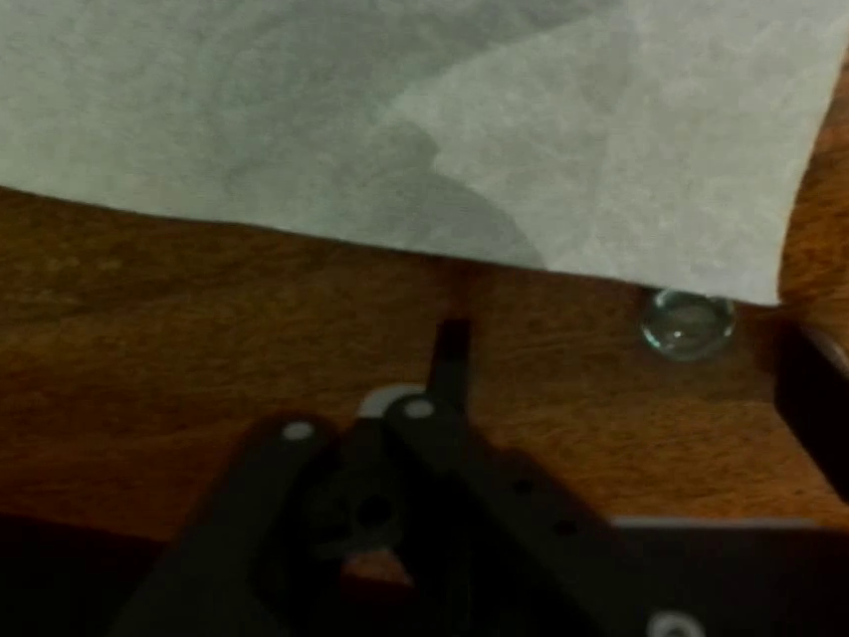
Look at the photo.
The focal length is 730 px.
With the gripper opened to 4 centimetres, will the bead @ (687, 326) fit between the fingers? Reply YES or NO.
YES.
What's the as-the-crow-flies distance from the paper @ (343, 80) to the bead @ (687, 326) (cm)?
9.0 centimetres.
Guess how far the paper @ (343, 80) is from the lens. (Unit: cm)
14.3 centimetres.
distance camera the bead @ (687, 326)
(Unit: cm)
16.2 centimetres.
